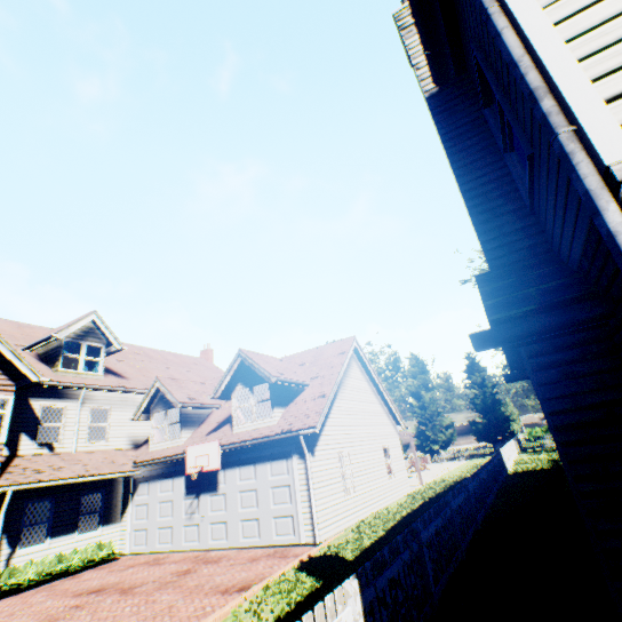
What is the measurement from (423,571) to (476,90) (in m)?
7.09

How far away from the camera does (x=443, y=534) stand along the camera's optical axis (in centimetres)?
745

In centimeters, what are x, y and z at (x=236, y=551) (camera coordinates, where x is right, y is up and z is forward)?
(-259, -836, 1329)

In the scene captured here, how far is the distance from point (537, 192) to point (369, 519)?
14.0m

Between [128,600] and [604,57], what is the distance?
1346cm

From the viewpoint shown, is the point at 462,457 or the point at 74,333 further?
the point at 462,457

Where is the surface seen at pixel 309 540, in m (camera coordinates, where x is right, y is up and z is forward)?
(-0.04, -7.42, 12.30)

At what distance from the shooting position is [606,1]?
192 cm

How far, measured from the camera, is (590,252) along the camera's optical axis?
8.20ft

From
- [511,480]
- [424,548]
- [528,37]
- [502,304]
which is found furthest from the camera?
[511,480]

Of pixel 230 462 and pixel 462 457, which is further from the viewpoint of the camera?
pixel 462 457

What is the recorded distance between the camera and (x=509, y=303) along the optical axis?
308 cm

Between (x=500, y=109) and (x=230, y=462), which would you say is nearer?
(x=500, y=109)

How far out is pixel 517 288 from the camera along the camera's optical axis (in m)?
3.28

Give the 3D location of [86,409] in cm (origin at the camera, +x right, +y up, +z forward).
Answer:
(-1000, -437, 1684)

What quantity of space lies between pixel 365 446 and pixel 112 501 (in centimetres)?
1141

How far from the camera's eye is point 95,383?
56.8 feet

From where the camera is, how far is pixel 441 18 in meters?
4.02

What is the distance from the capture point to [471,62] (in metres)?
4.20

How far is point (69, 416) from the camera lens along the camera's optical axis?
53.0 ft

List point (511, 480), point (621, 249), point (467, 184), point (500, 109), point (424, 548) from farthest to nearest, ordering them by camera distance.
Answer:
point (511, 480) → point (424, 548) → point (467, 184) → point (500, 109) → point (621, 249)

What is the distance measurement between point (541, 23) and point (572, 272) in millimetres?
1926

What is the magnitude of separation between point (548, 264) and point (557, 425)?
151cm
